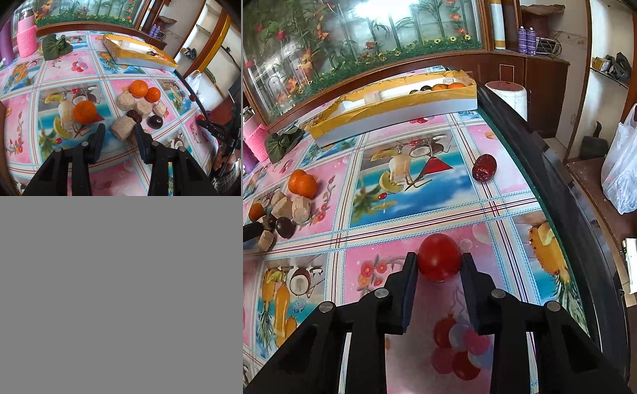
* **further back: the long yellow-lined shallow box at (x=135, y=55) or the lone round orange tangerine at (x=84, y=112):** the long yellow-lined shallow box
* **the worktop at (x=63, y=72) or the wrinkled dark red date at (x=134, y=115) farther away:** the worktop
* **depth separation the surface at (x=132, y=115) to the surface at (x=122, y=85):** 6 centimeters
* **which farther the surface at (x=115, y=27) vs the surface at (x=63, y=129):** the surface at (x=115, y=27)
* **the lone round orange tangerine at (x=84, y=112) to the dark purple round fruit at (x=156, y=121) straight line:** 11 centimeters
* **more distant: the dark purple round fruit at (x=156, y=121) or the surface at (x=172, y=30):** the surface at (x=172, y=30)
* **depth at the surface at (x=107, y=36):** 30 centimeters
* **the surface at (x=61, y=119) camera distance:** 12 centimeters
